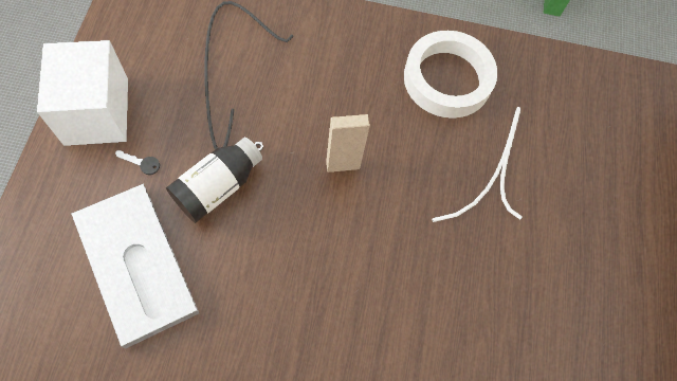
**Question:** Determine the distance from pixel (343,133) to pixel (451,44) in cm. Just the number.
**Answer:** 22.3

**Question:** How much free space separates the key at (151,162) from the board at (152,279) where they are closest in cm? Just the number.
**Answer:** 1.7

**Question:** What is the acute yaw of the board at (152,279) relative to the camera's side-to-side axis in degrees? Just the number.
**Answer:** 63

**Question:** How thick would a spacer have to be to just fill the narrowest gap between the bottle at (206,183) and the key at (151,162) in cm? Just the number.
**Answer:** 3.7

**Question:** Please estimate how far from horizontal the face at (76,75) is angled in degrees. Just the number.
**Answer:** 0

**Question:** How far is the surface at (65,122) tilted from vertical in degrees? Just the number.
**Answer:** 0

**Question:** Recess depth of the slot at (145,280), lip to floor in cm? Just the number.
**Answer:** 0.7

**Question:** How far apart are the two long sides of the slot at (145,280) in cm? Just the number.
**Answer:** 2.4

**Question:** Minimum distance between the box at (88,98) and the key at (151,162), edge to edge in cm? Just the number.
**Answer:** 1.2

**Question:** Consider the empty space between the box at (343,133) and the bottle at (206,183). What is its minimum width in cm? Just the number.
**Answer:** 6.9

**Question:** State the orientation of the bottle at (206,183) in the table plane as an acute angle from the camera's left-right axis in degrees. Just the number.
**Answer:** 44

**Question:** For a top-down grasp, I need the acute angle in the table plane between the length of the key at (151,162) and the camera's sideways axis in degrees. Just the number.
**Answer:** 30

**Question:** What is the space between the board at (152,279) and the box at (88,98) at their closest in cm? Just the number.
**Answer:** 6.2

